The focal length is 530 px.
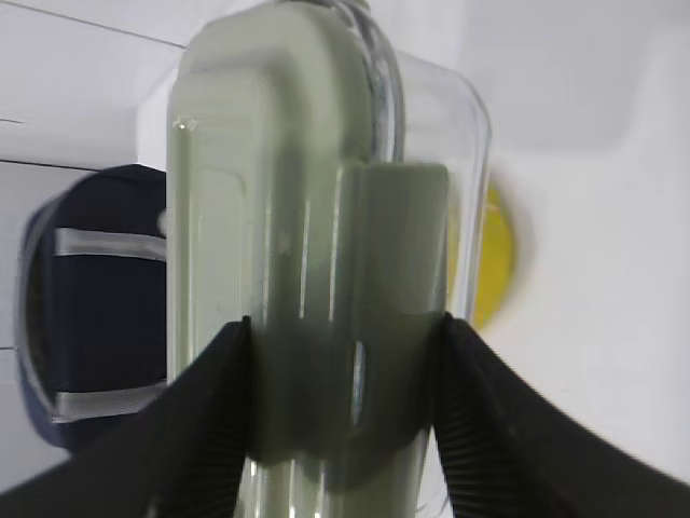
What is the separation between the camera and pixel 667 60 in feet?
0.87

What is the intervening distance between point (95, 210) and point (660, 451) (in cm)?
40.6

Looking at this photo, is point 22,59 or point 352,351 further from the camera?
point 22,59

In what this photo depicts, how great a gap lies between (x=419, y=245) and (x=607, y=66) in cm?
24.1

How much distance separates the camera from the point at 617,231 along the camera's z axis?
28.3cm

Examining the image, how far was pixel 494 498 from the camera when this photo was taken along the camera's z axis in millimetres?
75

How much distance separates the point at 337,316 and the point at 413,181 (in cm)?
3.0

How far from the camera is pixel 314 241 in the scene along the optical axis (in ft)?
0.34

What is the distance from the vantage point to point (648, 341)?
0.884ft

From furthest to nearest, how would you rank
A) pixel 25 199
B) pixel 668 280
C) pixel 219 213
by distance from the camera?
pixel 25 199, pixel 668 280, pixel 219 213

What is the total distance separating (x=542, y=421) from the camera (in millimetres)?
77

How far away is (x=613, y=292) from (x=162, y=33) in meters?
0.70

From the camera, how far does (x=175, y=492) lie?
6.1cm

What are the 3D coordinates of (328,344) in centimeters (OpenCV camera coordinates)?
(-0.4, 2.1, 10.4)

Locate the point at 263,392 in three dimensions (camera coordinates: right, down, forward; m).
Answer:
(-0.018, 0.033, 0.115)

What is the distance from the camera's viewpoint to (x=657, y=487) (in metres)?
0.06

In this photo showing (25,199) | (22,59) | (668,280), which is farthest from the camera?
(25,199)

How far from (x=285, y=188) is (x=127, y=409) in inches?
15.94

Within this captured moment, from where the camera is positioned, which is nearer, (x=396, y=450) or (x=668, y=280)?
(x=396, y=450)

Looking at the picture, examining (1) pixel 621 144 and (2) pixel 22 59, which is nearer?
(1) pixel 621 144

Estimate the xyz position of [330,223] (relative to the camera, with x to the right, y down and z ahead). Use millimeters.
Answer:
(-3, -3, 101)

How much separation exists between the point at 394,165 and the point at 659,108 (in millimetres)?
229

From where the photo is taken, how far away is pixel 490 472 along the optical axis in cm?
7.7
